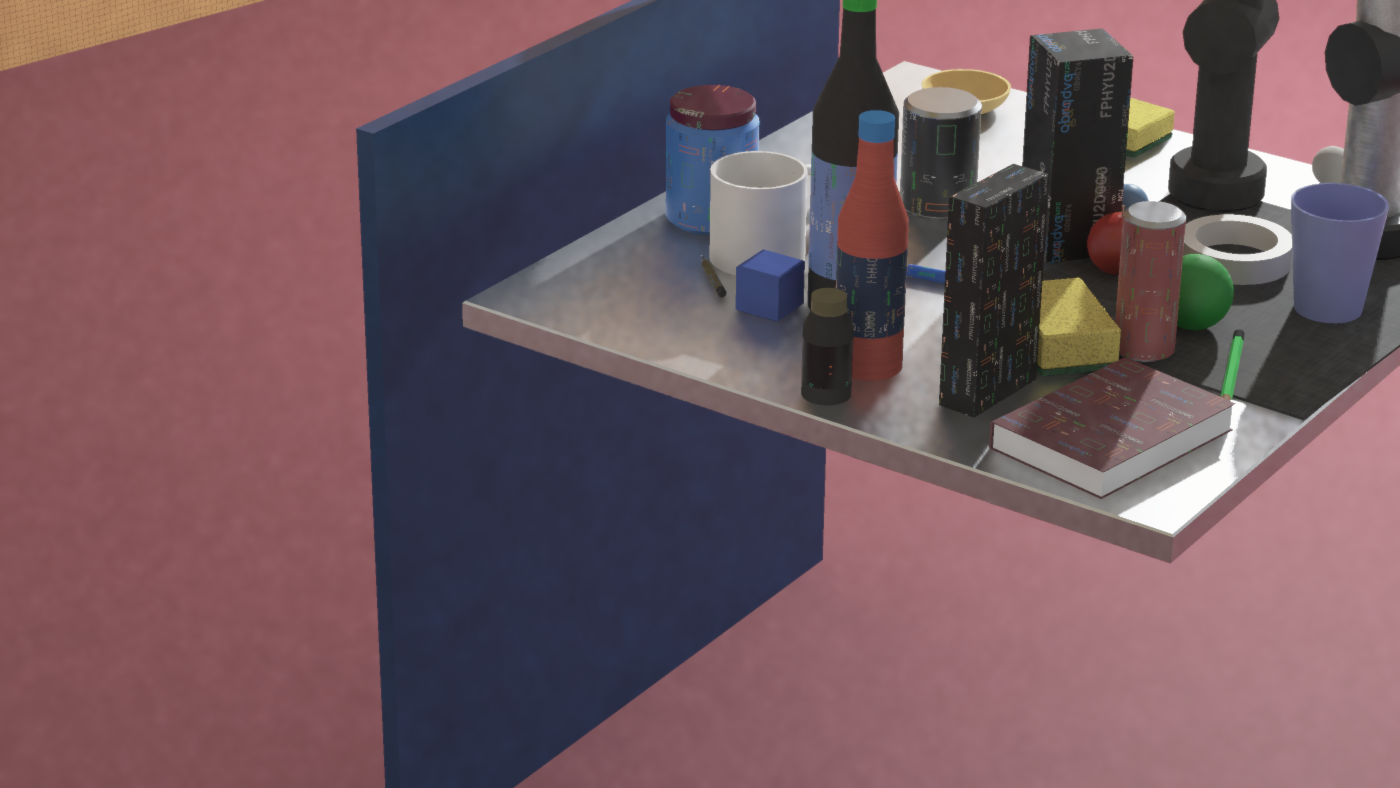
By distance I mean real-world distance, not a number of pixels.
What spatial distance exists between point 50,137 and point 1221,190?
7.870ft

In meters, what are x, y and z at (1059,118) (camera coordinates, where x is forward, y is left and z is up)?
(2.845, -0.325, 0.249)

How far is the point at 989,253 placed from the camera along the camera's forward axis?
8.456 feet

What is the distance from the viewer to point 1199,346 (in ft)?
9.05

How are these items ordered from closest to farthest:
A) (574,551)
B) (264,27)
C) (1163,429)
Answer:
(1163,429) → (574,551) → (264,27)

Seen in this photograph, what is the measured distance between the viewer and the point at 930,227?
2987 mm

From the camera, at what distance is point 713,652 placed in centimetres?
354.3

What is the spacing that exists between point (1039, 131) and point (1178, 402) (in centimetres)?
37.9

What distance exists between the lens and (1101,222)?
2.87 m

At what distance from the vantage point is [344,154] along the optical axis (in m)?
4.81

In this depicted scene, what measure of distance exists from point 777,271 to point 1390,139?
58.7cm

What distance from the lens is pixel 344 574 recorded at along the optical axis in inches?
145.24

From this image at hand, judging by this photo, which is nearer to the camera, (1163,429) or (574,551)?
(1163,429)

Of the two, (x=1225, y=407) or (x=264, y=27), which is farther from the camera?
(x=264, y=27)

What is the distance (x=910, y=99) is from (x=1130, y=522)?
2.100ft

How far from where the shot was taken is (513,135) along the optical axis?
9.785ft

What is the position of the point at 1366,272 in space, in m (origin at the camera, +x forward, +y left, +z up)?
(2.784, -0.590, 0.108)
